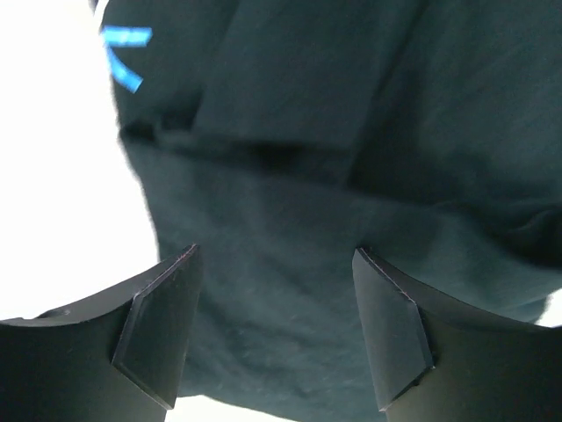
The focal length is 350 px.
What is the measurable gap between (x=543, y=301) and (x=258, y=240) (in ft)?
0.427

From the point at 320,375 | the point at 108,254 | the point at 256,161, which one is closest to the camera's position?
the point at 256,161

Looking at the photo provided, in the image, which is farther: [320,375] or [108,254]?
[108,254]

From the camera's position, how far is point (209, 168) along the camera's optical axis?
144 millimetres

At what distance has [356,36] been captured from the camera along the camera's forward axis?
0.351 ft

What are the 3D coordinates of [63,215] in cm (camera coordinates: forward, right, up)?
(24.7, -15.8, -0.4)

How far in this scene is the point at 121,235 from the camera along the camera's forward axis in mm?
238

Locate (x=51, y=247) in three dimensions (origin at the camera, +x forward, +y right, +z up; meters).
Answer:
(0.274, -0.186, -0.030)

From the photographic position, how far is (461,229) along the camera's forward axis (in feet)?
0.455

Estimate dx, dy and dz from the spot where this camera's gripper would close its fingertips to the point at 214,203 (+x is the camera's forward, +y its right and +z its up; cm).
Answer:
(0.7, -2.8, 2.1)

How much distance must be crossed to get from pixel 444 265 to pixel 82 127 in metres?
0.204

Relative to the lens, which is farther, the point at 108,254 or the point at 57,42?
the point at 108,254

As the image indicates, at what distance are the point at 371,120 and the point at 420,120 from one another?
1.9 cm

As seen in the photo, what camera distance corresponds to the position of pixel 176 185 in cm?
15.5

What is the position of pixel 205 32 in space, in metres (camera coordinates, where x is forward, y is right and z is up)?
(0.124, -0.028, 0.065)

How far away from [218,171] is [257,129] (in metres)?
0.029

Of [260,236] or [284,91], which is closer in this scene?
[284,91]

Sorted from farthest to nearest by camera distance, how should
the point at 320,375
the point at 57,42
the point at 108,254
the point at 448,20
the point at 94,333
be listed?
1. the point at 108,254
2. the point at 320,375
3. the point at 57,42
4. the point at 448,20
5. the point at 94,333

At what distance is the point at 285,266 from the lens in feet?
0.541

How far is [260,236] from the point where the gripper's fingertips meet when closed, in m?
0.013

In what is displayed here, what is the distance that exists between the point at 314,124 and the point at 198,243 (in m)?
0.091

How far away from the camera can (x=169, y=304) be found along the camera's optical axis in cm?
10.4

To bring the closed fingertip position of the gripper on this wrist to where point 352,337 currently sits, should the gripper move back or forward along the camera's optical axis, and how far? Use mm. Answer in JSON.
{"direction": "forward", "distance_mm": 36}

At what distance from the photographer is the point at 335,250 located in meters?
0.154

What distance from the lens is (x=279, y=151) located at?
5.35 inches

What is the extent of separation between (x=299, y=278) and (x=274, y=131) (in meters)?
0.076

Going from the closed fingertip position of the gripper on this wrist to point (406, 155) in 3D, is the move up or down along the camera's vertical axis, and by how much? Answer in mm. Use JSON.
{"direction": "up", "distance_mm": 39}
